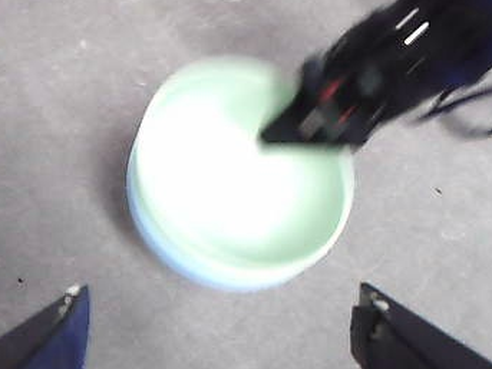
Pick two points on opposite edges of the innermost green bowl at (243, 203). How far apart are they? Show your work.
Physical size ≈ 13.9 cm
Edge pixels: (164, 85), (314, 261)
Apparent size = √((314 − 164)² + (261 − 85)²) = 231 px
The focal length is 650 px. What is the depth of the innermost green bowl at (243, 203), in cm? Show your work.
Distance from the camera = focal length × physical size ÷ apparent size = 650 × 13.9 ÷ 231 = 39.1 cm
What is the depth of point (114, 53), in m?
0.576
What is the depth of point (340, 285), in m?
0.505
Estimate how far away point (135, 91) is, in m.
0.559
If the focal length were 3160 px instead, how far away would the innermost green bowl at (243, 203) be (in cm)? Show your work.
Distance from the camera = focal length × physical size ÷ apparent size = 3160 × 13.9 ÷ 231 = 190.1 cm
